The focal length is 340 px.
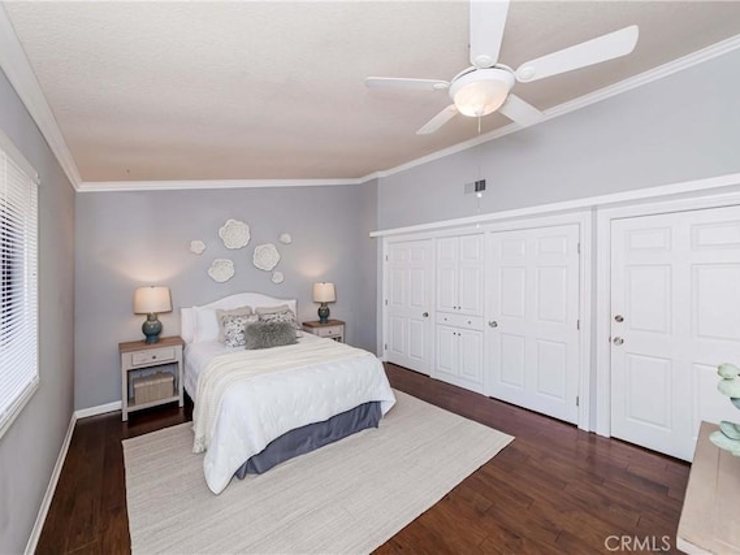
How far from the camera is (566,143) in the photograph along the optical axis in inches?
126

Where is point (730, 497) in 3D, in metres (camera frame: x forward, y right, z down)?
(1.23, 1.25, 0.77)

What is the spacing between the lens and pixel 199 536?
1.85 meters

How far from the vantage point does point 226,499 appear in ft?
7.03

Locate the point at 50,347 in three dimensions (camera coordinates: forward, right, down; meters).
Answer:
(2.35, -2.29, 0.50)

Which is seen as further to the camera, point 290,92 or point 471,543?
point 290,92

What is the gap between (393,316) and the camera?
5152 mm

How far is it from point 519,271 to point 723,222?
1.49m

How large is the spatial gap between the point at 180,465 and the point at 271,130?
2804mm

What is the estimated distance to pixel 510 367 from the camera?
3.71 meters

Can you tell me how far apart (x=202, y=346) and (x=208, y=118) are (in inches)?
93.3

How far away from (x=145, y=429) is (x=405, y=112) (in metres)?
3.70

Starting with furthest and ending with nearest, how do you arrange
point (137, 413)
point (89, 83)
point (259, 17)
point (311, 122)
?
point (137, 413), point (311, 122), point (89, 83), point (259, 17)

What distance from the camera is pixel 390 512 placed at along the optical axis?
2.07m

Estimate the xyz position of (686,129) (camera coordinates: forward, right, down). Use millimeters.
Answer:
(2569, 2314, -1088)

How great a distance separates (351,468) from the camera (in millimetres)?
2498

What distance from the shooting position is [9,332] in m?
1.64

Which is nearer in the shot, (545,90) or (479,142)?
(545,90)

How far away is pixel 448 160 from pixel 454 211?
0.65 m

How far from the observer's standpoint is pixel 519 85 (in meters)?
2.66

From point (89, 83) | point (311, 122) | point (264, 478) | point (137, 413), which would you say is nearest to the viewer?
point (89, 83)

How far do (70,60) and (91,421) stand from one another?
10.7ft

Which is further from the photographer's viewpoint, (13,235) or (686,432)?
(686,432)
